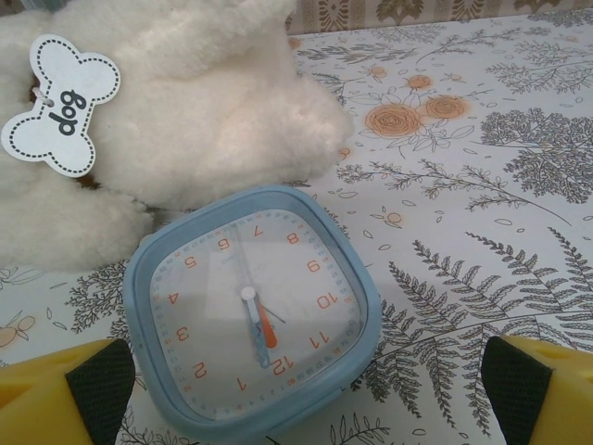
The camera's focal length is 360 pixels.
For the fingers to point right at the plush dog at x=167, y=110, the wrist-cam view says move up.
Compared with the jaws, the plush dog at x=167, y=110 is off to the left.
The straight-line distance between the gripper tips and the blue clock at x=251, y=311 is 5.3 cm.
